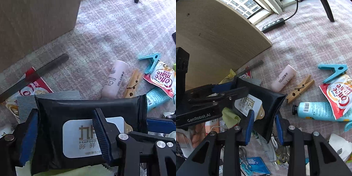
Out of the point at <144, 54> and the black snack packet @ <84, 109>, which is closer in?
The black snack packet @ <84, 109>
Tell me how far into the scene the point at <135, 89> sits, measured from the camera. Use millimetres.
187 millimetres
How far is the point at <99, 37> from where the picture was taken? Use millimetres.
182 millimetres
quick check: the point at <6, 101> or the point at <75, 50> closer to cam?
The point at <6, 101>
